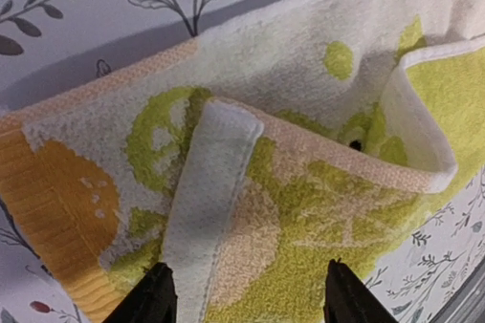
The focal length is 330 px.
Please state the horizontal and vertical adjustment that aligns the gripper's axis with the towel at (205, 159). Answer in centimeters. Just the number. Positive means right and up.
[-1.5, 3.0]
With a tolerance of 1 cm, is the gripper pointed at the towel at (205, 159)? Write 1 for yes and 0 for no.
0
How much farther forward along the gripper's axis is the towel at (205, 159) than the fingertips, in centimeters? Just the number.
2.4
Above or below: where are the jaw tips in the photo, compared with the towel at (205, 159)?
below
